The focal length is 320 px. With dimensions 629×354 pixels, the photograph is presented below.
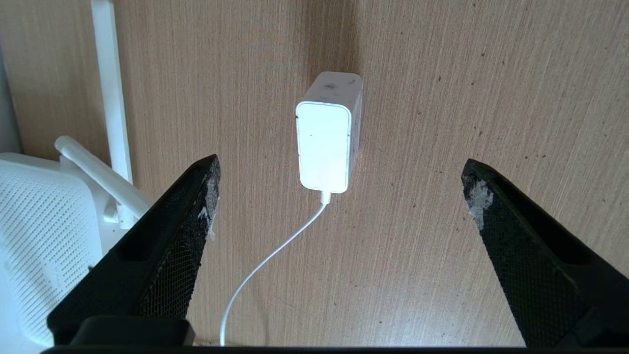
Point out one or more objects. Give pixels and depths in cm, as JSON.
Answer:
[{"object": "router", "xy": [44, 231], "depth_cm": 28.1}, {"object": "adapter", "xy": [328, 132], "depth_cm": 16.7}]

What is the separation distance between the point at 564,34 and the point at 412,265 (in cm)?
17.3

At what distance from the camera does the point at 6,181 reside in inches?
10.73

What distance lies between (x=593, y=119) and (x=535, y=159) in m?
0.035

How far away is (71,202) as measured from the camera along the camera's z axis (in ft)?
0.856

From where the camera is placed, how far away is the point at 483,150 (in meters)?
0.202

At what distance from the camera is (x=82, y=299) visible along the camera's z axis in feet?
0.216

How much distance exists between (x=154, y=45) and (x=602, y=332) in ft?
0.918

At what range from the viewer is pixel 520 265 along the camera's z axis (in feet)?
0.302

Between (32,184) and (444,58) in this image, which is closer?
(444,58)

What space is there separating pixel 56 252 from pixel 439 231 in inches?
13.00

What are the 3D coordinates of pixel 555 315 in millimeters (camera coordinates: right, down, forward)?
(60, 34, 79)

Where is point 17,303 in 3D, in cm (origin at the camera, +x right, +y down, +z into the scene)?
(-30.6, 12.5, 32.5)

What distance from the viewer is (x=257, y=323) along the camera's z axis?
12.09 inches

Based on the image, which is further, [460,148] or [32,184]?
[32,184]

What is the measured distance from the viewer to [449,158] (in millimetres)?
209

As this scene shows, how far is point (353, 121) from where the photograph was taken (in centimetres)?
16.8

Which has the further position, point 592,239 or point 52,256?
point 52,256
